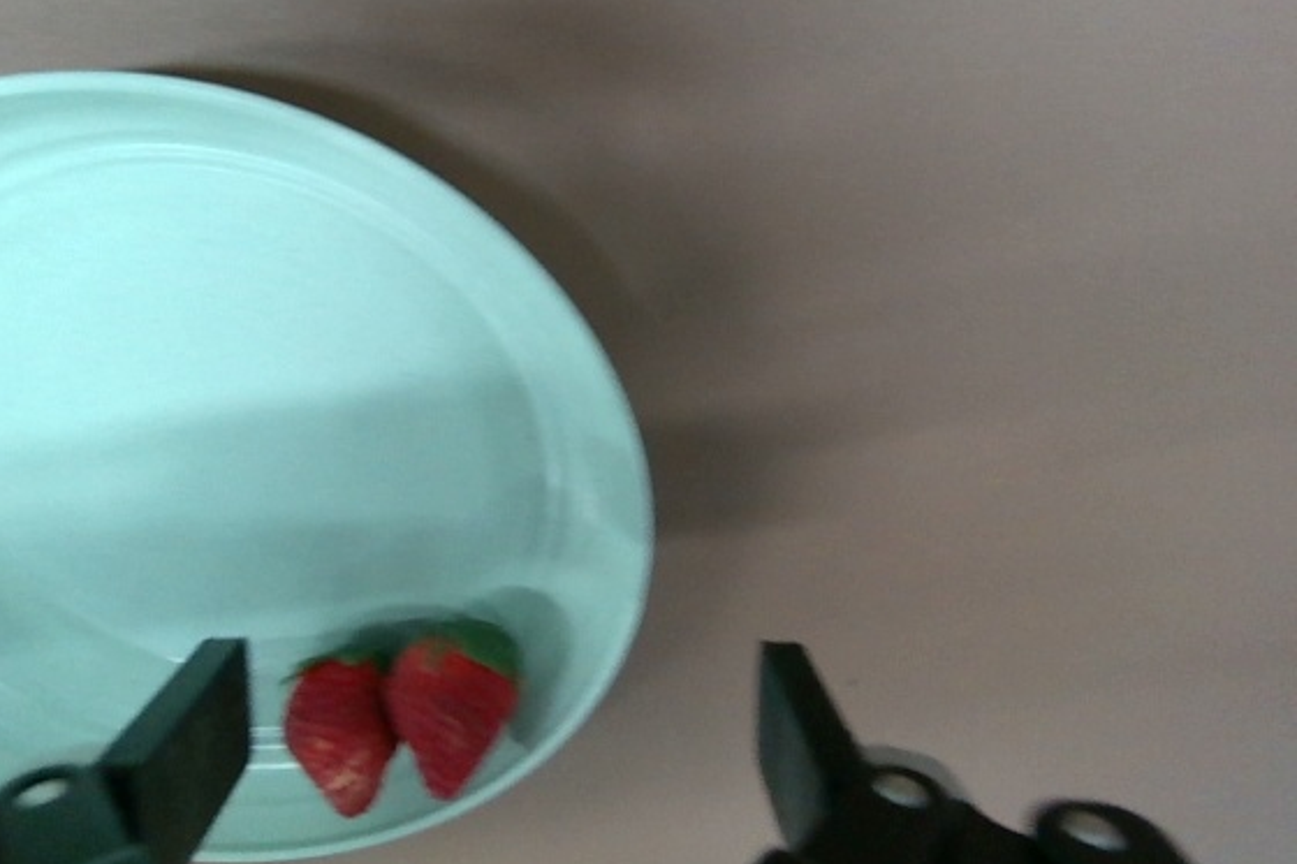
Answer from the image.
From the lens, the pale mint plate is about 7.7 in away.
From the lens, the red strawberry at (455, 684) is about 8.0 in away.
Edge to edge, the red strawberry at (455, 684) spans 1.1 in.
